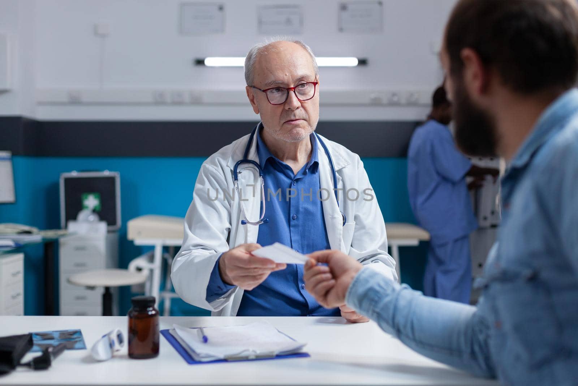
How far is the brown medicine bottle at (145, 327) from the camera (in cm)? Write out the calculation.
Endpoints: (143, 295), (143, 359)
True size ≈ 12.7 cm
Apparent size = 359 − 295 = 64 px
Focal length ≈ 530 px
Distance = focal length × true size ÷ apparent size = 530 × 12.7 ÷ 64 = 105.2 cm
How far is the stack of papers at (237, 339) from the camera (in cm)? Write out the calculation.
Endpoints: (182, 346), (301, 342)
True size ≈ 25.6 cm
Apparent size = √((301 − 182)² + (346 − 342)²) = 119 px
Distance = focal length × true size ÷ apparent size = 530 × 25.6 ÷ 119 = 114.0 cm
